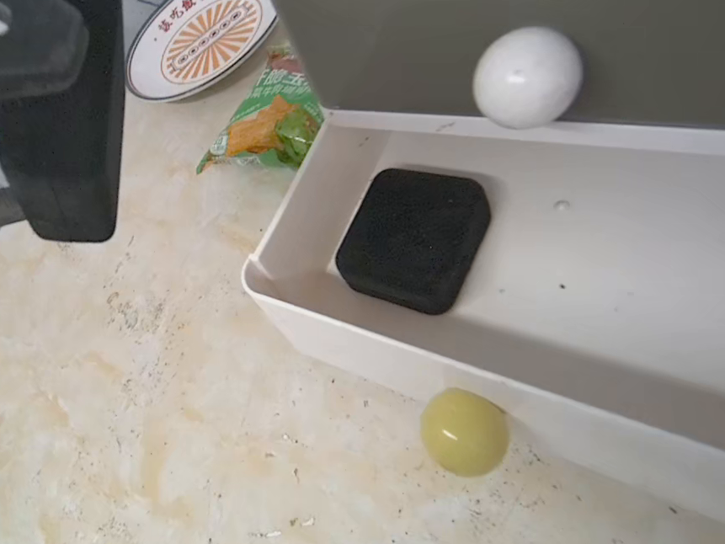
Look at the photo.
3D dist point (x=399, y=100) to point (x=626, y=107) - 3.0 inches.
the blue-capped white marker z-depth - Can't see any blue-capped white marker.
green snack packet position in the image - (x=260, y=122)
